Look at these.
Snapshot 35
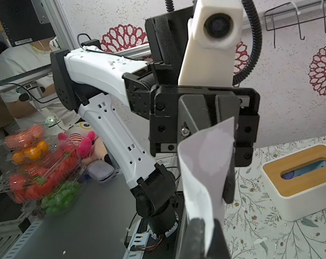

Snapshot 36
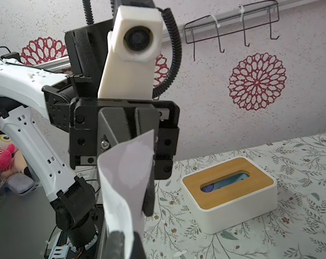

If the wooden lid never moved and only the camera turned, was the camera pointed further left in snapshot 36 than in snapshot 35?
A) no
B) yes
A
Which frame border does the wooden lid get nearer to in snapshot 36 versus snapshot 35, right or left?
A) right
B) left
B
